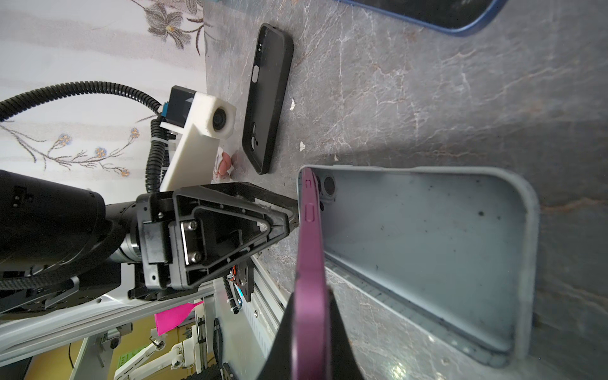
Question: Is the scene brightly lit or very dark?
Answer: Fairly brightly lit

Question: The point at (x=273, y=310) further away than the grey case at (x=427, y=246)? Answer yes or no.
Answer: Yes.

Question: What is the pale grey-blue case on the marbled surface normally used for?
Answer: Protecting a phone

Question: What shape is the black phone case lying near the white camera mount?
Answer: It is a long rectangle with rounded corners.

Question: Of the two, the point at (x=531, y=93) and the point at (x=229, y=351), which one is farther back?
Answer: The point at (x=229, y=351).

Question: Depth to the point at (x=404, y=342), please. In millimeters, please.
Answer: 126 mm.

